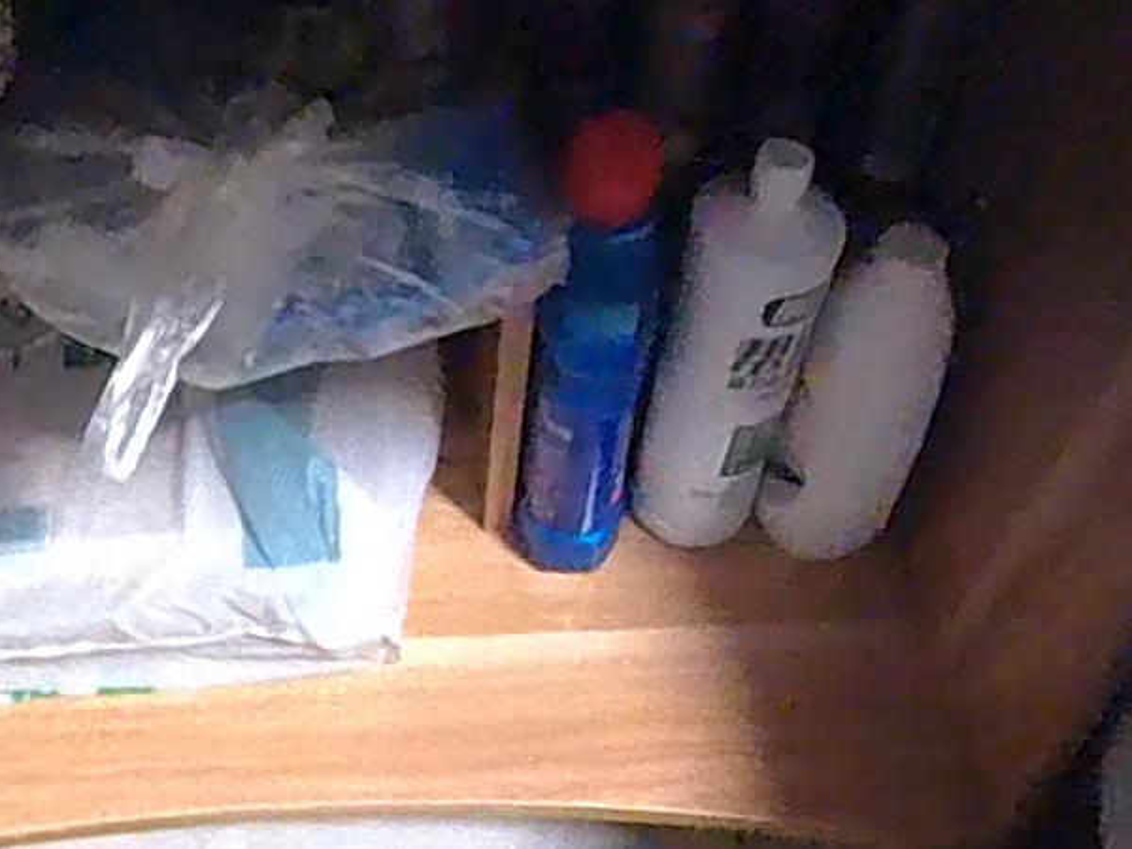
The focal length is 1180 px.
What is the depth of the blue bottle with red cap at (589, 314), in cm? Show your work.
Opposite edges: (624, 111), (565, 572)
Physical size ≈ 24.6 cm
Size in pixels = √((624 − 565)² + (572 − 111)²) = 465 px
Distance = focal length × physical size / size in pixels = 1180 × 24.6 / 465 = 62.4 cm
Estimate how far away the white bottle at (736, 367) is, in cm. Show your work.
Opposite edges: (801, 142), (661, 541)
Physical size ≈ 22.2 cm
Size in pixels = √((801 − 661)² + (541 − 142)²) = 423 px
Distance = focal length × physical size / size in pixels = 1180 × 22.2 / 423 = 61.9 cm
